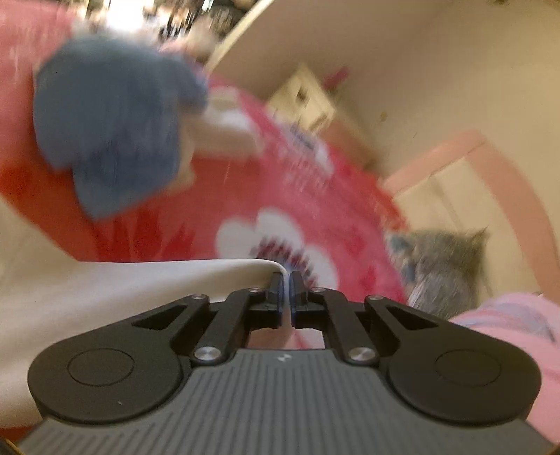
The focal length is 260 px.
The scene depth at point (x=340, y=327) is 7.2 centimetres.
Judging by eye, point (x=166, y=195) is 33.4 centimetres from the camera.
Of point (x=159, y=129) and point (x=371, y=303), the shallower in depth is point (x=371, y=303).
In the real scene, point (x=340, y=327) and point (x=166, y=195) are separated by 32.9 centimetres, point to point.
A string stretched from point (x=371, y=303) to point (x=158, y=145) would measure 29.7 centimetres.
The z-distance from the camera to point (x=158, y=145) is 27.7 centimetres.
A string stretched from point (x=277, y=286) to point (x=259, y=47) would measure 152.4 centimetres.
